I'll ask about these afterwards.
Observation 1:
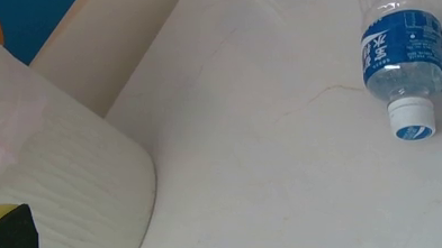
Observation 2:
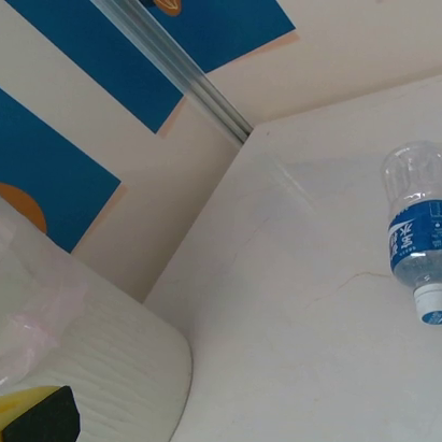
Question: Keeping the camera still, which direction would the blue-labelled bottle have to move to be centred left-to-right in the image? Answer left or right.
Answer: left

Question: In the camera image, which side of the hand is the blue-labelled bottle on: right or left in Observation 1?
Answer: right

